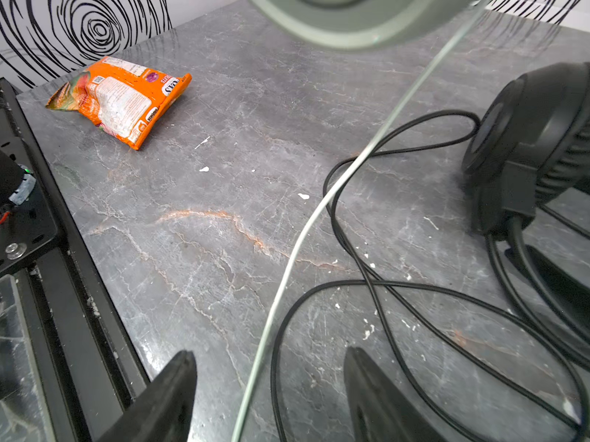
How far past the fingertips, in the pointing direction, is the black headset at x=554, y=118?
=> 4.1 in
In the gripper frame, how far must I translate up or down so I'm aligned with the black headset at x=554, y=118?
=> up by 2.8 in
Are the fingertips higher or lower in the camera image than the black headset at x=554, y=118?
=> lower
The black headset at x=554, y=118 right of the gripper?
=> yes
